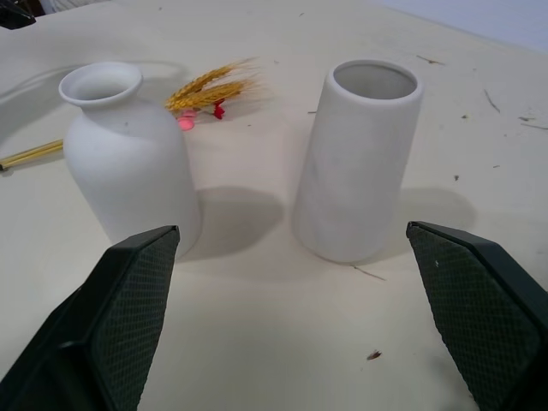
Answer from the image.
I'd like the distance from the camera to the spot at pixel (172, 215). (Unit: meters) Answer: It's roughly 0.232 m from the lens.
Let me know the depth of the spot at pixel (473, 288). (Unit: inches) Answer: 2.8 in, roughly.
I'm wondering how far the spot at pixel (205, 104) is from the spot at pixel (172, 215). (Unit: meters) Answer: It's about 0.168 m.
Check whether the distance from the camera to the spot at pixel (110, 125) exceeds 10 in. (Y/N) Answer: N
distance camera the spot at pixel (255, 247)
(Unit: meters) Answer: It's about 0.272 m away.
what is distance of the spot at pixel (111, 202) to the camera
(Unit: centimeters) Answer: It's 21.3 cm away.
